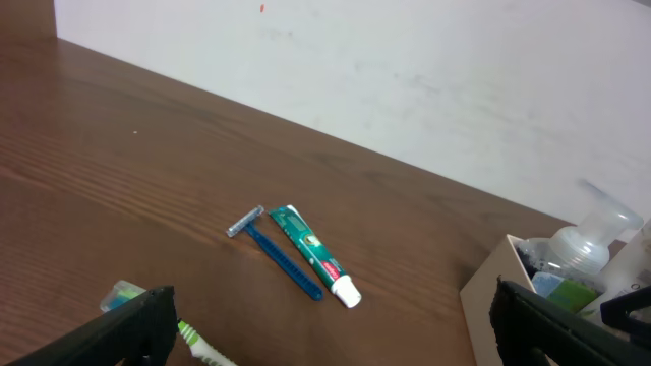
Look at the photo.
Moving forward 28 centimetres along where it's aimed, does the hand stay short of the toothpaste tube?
No
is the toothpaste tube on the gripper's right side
No
